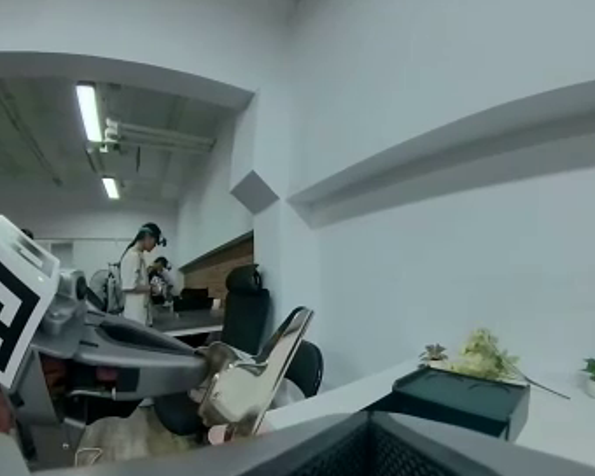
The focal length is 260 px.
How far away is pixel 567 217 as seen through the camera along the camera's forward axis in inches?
17.61

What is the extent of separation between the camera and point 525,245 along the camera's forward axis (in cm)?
53.8

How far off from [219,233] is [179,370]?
9.133 ft

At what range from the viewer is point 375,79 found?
0.93m

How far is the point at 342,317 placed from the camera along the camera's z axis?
1.21 meters

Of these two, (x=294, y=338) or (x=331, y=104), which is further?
(x=331, y=104)

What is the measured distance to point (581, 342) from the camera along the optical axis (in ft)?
1.20

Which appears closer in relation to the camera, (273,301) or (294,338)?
(294,338)

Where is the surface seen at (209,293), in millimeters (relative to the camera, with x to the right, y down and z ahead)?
(-1198, 702, 3577)

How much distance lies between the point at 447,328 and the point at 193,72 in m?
1.80

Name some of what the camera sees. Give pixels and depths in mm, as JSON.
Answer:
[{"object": "box", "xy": [464, 399], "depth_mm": 334}]

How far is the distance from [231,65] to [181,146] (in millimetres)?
2584

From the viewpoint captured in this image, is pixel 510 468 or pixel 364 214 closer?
pixel 510 468

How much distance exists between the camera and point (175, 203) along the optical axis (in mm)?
6254

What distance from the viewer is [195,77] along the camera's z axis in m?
1.49

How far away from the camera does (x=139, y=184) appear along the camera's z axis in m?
5.62

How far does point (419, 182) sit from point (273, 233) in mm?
828

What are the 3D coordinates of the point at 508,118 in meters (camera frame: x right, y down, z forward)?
(0.525, -0.351, 0.544)
